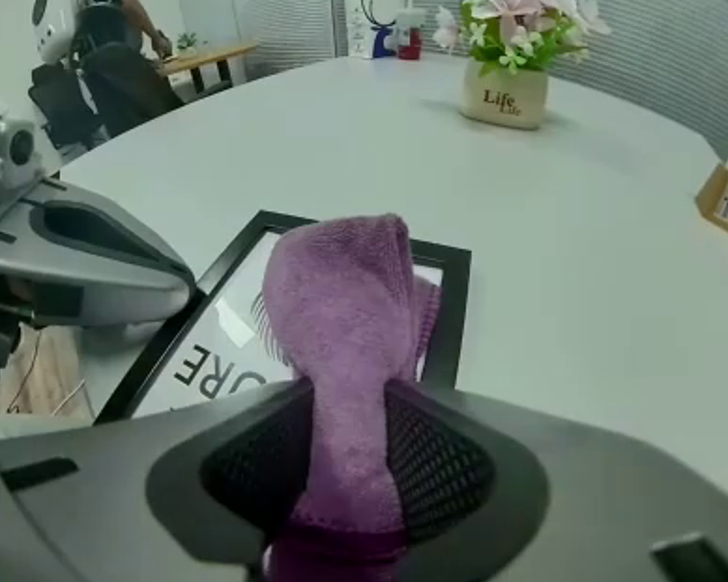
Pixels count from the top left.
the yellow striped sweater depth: not in the image
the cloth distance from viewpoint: 11.5 cm
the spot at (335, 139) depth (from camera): 29.2 cm
